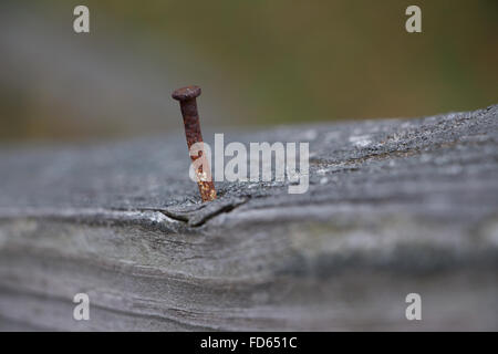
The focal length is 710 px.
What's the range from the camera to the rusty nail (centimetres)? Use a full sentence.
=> The rusty nail appears at a camera distance of 20.4 cm.
